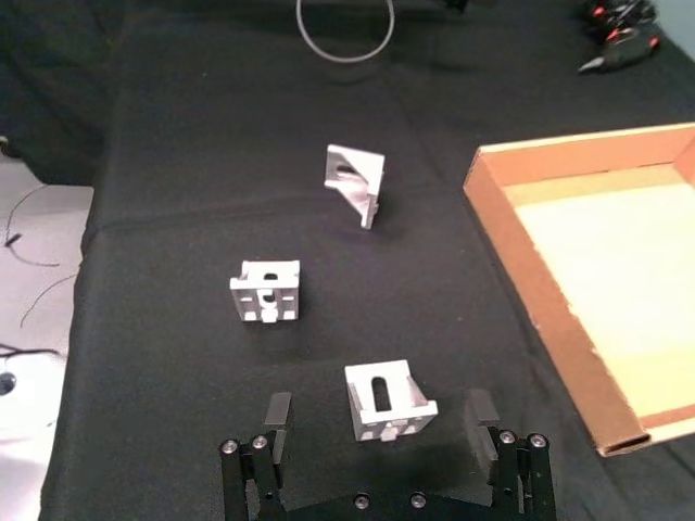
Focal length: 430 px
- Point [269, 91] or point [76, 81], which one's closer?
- Point [269, 91]
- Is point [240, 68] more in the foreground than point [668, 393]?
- No
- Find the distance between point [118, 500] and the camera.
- About 0.200 metres
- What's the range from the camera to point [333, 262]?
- About 0.282 metres
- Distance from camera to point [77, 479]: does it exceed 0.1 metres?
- Yes
